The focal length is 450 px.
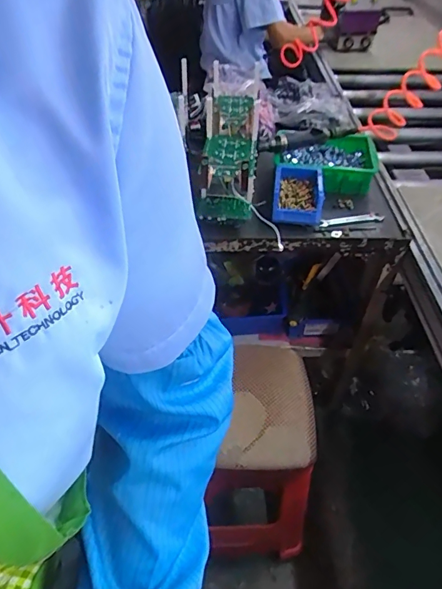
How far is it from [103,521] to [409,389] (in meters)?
1.195

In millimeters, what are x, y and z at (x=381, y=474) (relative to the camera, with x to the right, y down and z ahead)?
(491, 553, 1369)

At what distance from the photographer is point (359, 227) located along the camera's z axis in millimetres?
1008

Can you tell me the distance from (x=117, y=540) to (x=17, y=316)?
9.19 inches

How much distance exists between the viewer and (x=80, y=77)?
0.163 metres

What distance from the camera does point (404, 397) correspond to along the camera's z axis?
1255mm

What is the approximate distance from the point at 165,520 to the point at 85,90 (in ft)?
0.940

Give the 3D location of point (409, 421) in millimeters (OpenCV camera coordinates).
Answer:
(527, 356, 1246)

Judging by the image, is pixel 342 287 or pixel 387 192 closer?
pixel 387 192

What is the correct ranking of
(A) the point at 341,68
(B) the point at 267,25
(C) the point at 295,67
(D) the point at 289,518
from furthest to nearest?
(A) the point at 341,68, (B) the point at 267,25, (C) the point at 295,67, (D) the point at 289,518

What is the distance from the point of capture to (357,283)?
4.297ft

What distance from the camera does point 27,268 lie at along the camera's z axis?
16.3cm

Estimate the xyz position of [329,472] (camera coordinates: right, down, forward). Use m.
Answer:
(0.368, 0.603, 1.508)

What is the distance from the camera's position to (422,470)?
1253mm

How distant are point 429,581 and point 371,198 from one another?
106.4 cm

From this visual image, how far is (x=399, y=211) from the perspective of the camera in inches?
41.85

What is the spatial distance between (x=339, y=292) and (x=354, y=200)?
283 mm

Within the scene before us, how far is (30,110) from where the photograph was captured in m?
0.163

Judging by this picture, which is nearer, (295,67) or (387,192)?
(387,192)

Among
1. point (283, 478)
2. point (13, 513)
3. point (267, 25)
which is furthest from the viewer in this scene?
point (267, 25)

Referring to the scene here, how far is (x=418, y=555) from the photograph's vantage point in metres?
1.267

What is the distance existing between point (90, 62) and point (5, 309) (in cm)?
9.5

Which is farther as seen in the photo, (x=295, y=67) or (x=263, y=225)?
(x=295, y=67)
